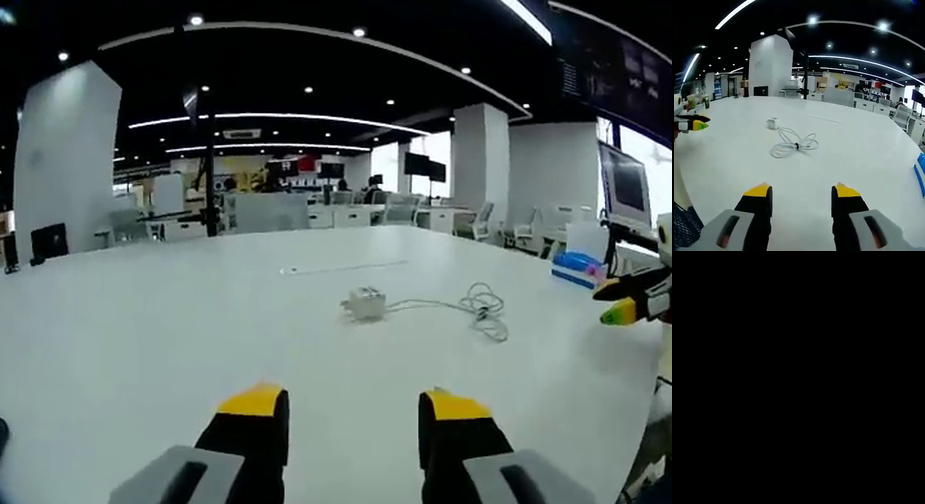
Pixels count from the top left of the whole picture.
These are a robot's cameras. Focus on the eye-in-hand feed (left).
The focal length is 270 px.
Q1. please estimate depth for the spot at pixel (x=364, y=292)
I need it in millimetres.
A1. Its depth is about 355 mm.

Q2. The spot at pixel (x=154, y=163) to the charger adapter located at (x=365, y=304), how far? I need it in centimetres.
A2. They're about 642.7 cm apart.

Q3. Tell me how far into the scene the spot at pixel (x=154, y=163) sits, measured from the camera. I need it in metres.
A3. 4.857 m from the camera.

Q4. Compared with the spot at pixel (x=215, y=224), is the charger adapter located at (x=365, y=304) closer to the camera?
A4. yep

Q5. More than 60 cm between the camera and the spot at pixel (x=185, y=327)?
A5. nope

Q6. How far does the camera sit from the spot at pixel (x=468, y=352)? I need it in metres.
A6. The spot at pixel (x=468, y=352) sits about 0.262 m away.

